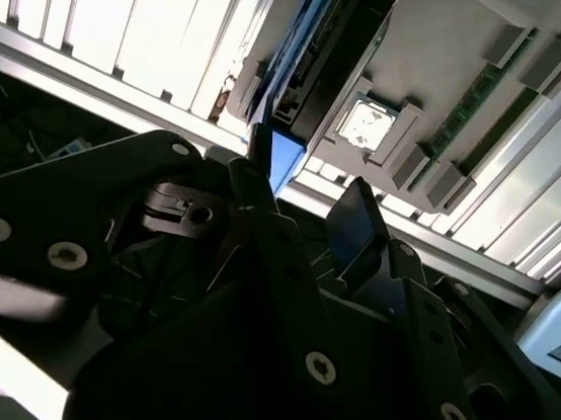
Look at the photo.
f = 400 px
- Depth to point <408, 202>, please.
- Its depth is about 35.0 centimeters.
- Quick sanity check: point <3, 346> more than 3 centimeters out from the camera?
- yes
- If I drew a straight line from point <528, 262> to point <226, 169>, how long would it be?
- Around 38.2 centimeters, point to point.
